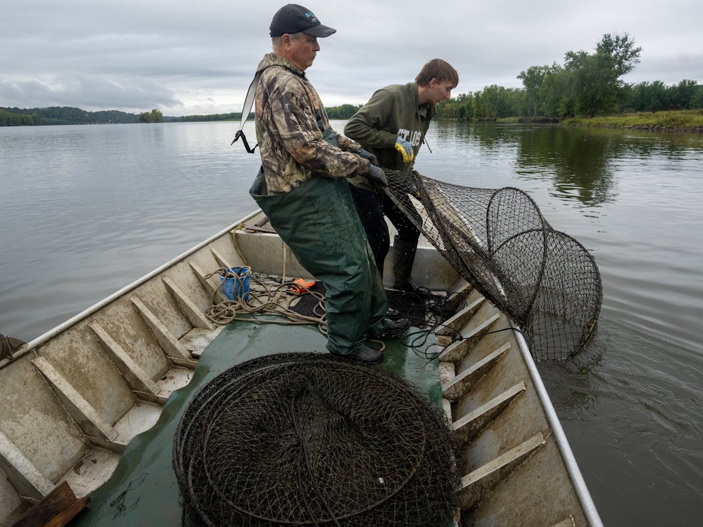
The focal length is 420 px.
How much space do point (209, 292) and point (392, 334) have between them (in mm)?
1992

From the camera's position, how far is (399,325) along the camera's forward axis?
3603 mm

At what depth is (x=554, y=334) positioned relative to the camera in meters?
5.01

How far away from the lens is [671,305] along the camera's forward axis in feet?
18.6

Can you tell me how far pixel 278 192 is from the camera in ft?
8.57

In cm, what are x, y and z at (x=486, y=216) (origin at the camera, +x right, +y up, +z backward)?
(129, 45, -408)

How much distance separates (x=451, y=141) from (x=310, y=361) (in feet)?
114

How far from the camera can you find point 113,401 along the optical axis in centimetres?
290

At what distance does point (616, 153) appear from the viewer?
2211cm

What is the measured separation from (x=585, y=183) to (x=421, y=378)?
1384 cm

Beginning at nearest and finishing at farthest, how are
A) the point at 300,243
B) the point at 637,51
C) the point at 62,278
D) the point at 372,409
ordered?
the point at 372,409
the point at 300,243
the point at 62,278
the point at 637,51

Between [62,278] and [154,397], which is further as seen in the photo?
[62,278]

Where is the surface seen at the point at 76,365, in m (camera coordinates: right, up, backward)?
(-1.87, -0.69, -2.78)

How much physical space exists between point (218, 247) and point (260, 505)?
11.3ft

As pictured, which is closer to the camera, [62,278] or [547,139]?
[62,278]

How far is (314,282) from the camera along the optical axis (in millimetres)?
4636

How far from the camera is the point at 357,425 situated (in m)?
2.26

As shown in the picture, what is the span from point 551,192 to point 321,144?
41.4ft

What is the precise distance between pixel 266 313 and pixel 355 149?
1.90 m

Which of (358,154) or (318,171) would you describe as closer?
(318,171)

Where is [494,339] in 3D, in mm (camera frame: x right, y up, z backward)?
(1107, -587, -3283)

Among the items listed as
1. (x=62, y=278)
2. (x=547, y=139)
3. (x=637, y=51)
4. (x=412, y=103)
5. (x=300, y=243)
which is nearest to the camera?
(x=300, y=243)

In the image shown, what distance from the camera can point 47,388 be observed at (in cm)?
255
